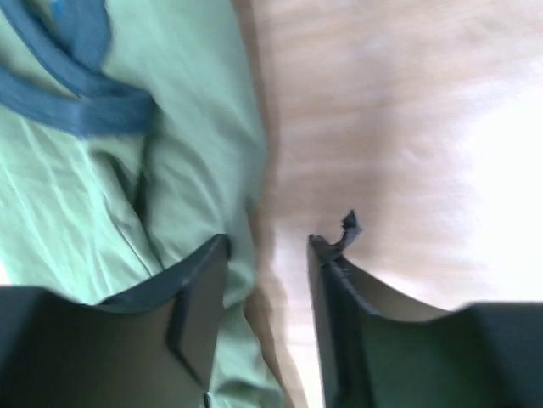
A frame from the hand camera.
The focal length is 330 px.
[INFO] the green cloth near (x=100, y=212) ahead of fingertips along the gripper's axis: 0.9 inches
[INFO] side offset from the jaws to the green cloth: 3.4 inches left
